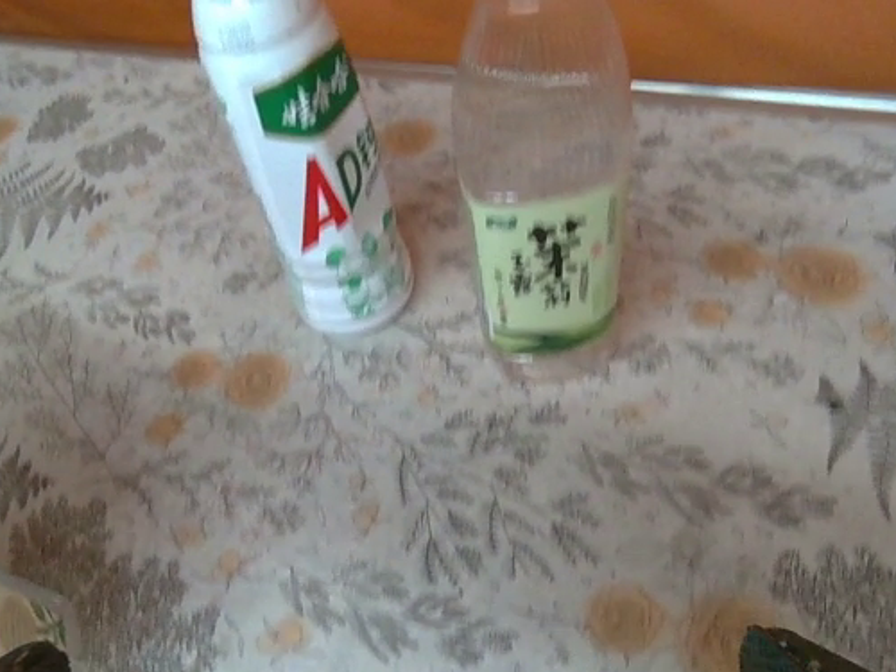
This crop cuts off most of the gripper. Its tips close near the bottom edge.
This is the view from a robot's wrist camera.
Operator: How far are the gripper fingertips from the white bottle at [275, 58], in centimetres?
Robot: 23.3 cm
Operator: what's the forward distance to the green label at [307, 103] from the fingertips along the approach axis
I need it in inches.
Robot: 8.8 in
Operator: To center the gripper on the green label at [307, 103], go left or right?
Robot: left
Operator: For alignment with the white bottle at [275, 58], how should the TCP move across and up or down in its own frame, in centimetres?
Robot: left: 4.5 cm / up: 8.1 cm
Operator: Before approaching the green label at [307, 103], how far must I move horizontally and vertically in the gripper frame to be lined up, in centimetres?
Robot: left: 3.5 cm / up: 6.6 cm
